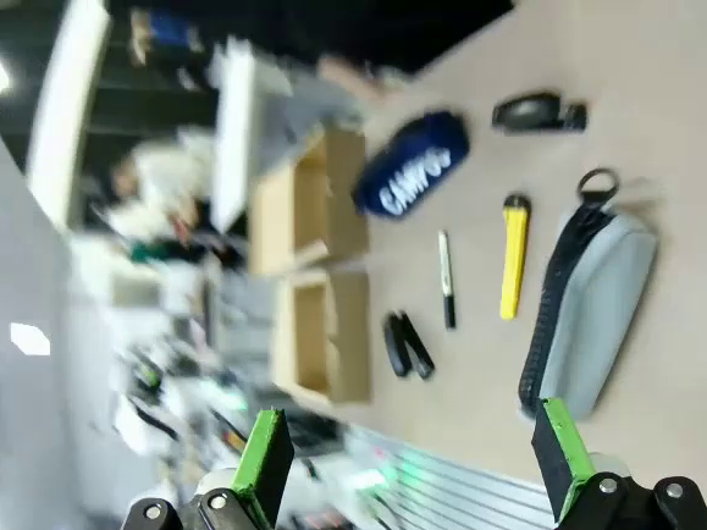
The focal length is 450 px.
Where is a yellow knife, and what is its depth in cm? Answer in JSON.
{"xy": [514, 254], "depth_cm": 50.3}
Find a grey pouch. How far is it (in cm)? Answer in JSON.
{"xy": [592, 312], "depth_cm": 36.1}
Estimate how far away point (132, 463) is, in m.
4.916
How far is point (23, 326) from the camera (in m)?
3.135
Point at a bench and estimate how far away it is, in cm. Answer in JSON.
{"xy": [702, 183], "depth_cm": 30.9}
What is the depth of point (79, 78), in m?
4.476
